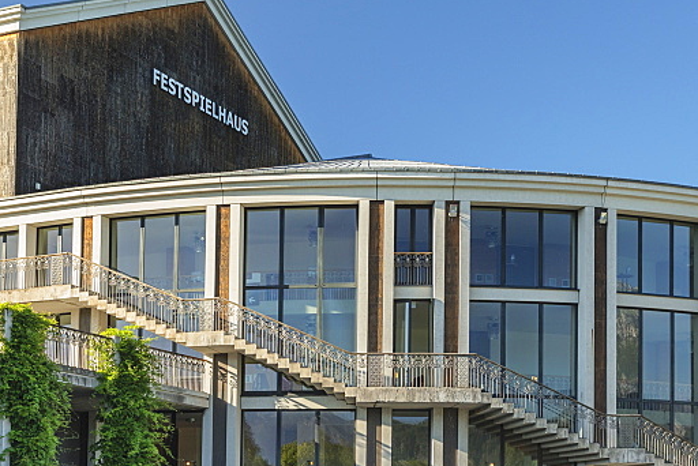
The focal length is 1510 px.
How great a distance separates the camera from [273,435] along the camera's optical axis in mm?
37031

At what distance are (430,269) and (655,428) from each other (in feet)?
21.7

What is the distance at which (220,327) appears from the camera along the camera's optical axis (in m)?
36.5

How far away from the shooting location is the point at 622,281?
3853cm

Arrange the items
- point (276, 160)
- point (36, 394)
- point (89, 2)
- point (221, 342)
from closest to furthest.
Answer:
1. point (36, 394)
2. point (221, 342)
3. point (89, 2)
4. point (276, 160)

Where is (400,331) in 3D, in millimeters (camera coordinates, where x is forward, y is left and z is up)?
(37149, -1253, -2431)

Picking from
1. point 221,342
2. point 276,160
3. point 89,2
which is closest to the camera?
point 221,342

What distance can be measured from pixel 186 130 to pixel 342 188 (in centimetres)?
1107

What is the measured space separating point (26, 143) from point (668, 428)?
1856 centimetres

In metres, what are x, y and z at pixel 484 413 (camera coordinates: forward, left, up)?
(36.08, -3.23, -4.30)

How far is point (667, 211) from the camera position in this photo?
127 ft

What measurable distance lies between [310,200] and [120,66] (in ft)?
32.3

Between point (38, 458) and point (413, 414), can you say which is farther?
point (413, 414)

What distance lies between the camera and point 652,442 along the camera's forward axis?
120ft

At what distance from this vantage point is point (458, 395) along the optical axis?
115 ft

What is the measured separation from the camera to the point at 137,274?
38.2m

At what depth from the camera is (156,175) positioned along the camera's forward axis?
148 ft

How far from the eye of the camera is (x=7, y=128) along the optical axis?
1601 inches

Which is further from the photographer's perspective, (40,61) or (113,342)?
(40,61)

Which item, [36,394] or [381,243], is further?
[381,243]

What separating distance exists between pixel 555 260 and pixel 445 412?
489cm

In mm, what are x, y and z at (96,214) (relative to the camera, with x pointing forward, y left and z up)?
(38396, 6480, 472)

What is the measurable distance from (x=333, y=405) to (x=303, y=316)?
91.3 inches
